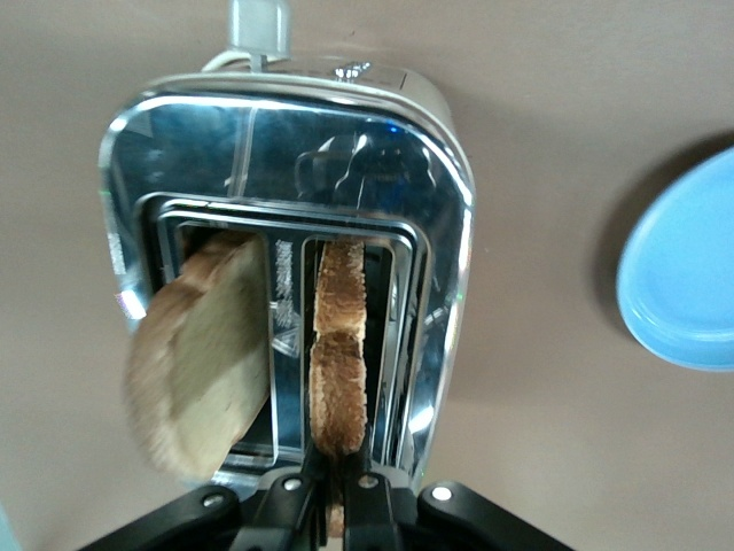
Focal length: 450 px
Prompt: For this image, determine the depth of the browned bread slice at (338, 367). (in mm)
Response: 128

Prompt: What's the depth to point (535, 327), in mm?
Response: 401

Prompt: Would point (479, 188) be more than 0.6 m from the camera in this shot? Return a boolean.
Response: false

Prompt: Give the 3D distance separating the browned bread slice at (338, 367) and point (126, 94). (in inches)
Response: 12.4

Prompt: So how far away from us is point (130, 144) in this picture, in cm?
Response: 16.4

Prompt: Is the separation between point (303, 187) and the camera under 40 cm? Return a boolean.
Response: true

